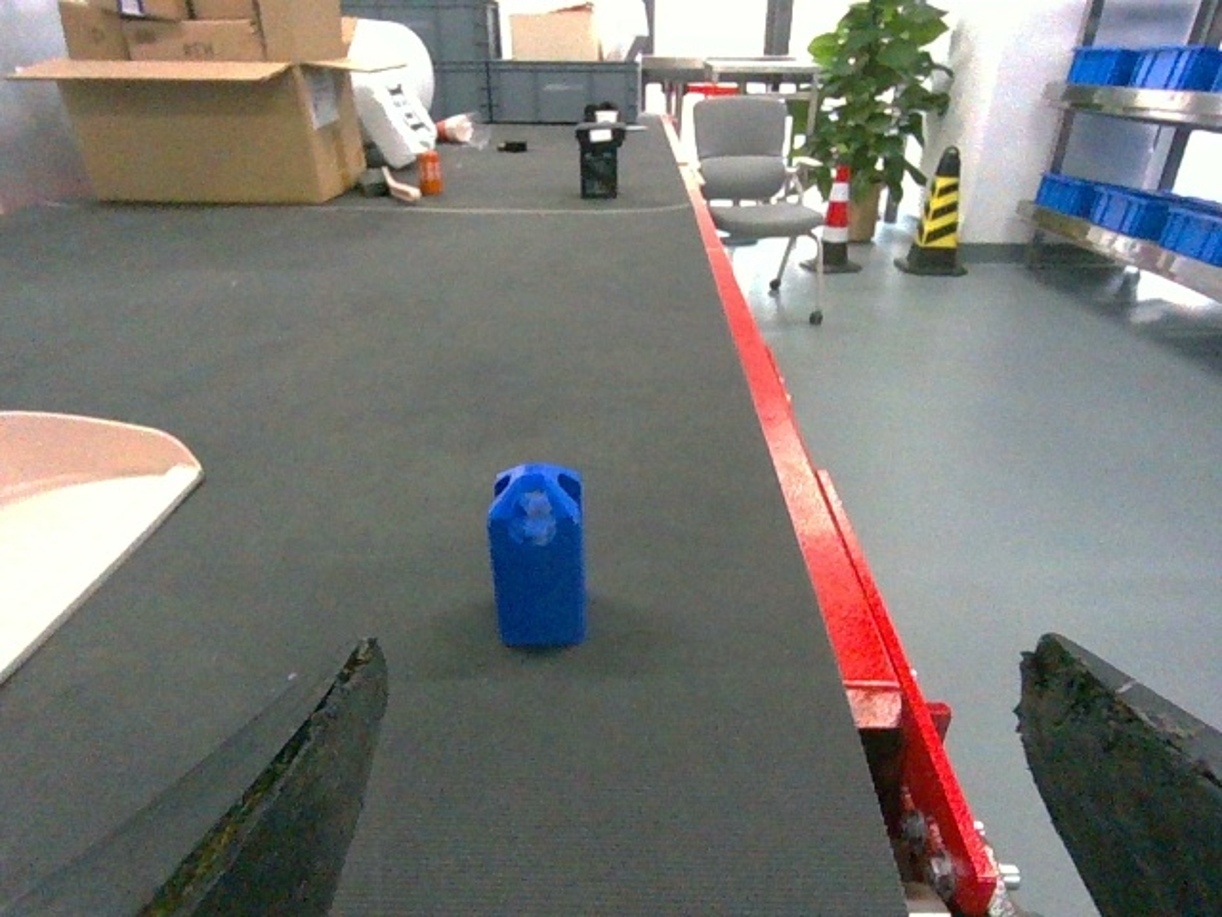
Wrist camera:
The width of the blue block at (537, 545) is 0.045 m.
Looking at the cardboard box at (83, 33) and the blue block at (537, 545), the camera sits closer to the blue block.
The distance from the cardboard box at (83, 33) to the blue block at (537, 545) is 1.608 m.
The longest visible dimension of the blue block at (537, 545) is 0.098 m.
